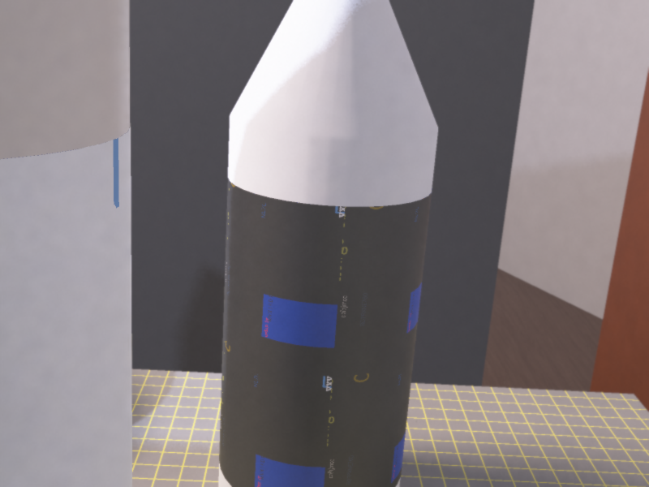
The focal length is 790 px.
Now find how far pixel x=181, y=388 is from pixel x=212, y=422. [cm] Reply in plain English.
A string stretched from pixel x=212, y=422 to pixel x=181, y=388 would measure 3.4 cm.

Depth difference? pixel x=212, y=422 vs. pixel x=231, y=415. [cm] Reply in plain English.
Relative to the camera, pixel x=212, y=422 is deeper than pixel x=231, y=415 by 7.5 cm.

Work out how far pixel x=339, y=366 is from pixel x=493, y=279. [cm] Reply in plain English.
The direct distance between pixel x=339, y=366 and pixel x=493, y=279 works out to 49.1 cm.

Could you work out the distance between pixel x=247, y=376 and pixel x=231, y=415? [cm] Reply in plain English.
A straight line from pixel x=247, y=376 to pixel x=231, y=415 would be 2.0 cm long.

